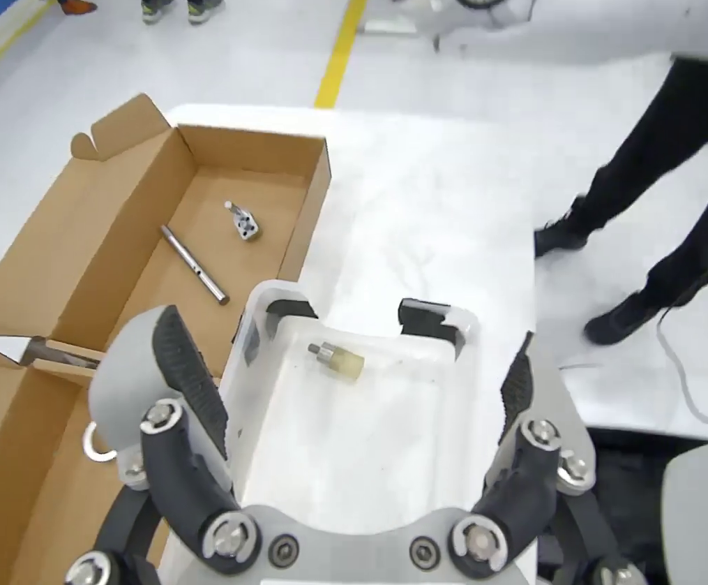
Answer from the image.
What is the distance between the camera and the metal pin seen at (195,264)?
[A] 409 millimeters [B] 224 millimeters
[A] 409 millimeters
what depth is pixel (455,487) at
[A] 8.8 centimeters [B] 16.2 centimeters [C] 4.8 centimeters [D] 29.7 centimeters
[D] 29.7 centimeters
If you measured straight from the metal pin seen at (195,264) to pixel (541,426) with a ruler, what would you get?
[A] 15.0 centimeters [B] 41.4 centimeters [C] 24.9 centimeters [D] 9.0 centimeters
[B] 41.4 centimeters
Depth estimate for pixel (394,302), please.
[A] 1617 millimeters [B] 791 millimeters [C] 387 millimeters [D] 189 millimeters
[C] 387 millimeters
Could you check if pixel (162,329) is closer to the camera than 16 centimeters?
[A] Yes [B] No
[A] Yes
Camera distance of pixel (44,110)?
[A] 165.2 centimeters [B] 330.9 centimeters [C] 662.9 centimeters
[A] 165.2 centimeters
